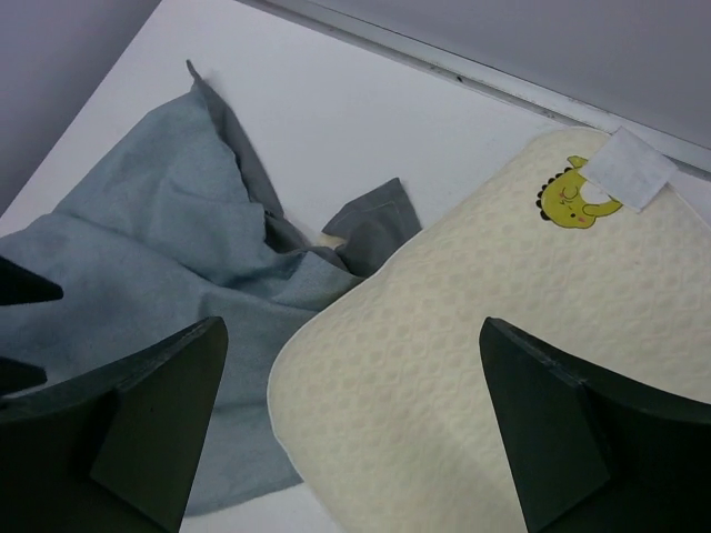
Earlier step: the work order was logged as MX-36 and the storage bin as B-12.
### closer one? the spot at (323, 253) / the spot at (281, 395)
The spot at (281, 395).

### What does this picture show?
Dark gripper fingers are positioned over a cream textured pillow and a crumpled blue-grey cloth lying on a white surface.

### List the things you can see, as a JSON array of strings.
["cream pillow", "blue-grey cloth", "white tag", "yellow cartoon print", "black gripper fingers"]

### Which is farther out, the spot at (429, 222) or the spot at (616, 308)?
The spot at (429, 222).

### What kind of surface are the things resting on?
A plain white surface

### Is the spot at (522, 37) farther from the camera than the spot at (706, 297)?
Yep.

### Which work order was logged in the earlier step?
The work order was logged as MX-36.

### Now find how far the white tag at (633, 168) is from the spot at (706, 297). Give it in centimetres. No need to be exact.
Approx. 10cm.

